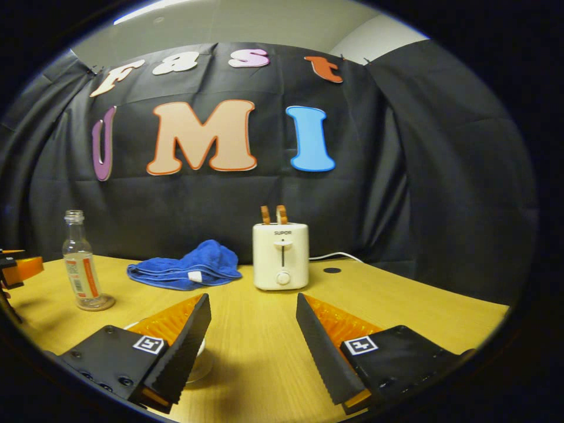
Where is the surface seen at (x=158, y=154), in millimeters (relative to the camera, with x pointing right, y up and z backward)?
(-435, 240, -541)

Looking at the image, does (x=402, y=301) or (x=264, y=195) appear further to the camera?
(x=264, y=195)

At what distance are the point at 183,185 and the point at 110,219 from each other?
1.186 ft

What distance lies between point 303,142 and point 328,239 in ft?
1.40

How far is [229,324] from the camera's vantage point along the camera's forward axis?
0.26 m

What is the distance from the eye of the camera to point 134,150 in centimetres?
51.4

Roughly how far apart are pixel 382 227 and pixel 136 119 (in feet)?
3.62

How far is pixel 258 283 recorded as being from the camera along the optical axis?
42.8 cm

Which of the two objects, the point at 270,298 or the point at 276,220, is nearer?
the point at 270,298

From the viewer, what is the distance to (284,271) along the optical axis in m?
0.41

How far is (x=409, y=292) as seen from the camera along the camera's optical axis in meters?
0.32

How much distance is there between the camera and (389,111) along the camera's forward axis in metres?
0.72

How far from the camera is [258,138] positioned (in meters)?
0.64

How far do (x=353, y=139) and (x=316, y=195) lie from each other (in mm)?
326

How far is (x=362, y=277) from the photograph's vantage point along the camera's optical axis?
0.48 m

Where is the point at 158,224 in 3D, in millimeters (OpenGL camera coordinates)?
(-447, -53, -578)

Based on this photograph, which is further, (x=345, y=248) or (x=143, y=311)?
(x=345, y=248)

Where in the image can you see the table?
(411, 305)
